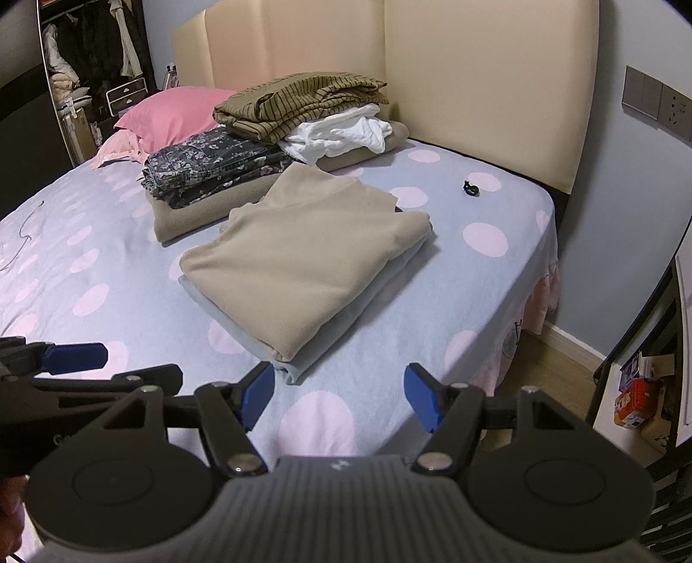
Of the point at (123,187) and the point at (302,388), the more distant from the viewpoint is the point at (123,187).
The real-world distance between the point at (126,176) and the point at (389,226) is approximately 884 millimetres.
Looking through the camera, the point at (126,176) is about 784 millimetres away.
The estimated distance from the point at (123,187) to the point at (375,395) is 864 millimetres.
